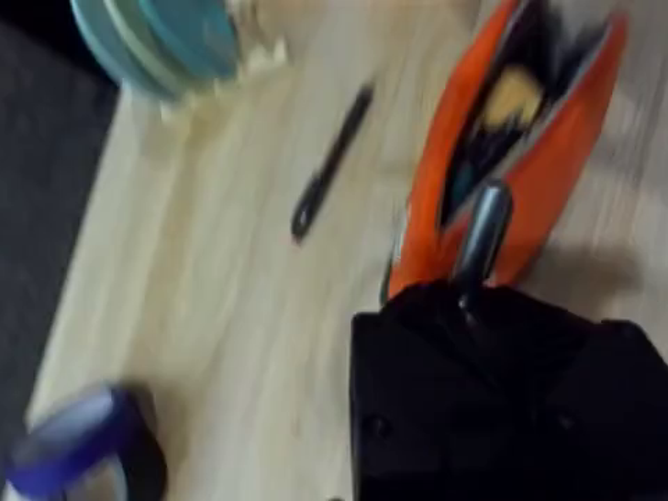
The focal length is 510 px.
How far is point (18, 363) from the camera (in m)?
1.61
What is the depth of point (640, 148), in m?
0.34
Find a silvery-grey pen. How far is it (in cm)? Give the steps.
Pixel: (482, 240)
Endpoints: (465, 239), (498, 248)
Size in pixels = √((498 - 465)² + (248 - 239)²) = 34 px
Actual size ≈ 1.2 cm
Depth = focal length × actual size / size in pixels = 510 × 1.2 / 34 = 18.0 cm
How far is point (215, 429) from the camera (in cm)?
41.4
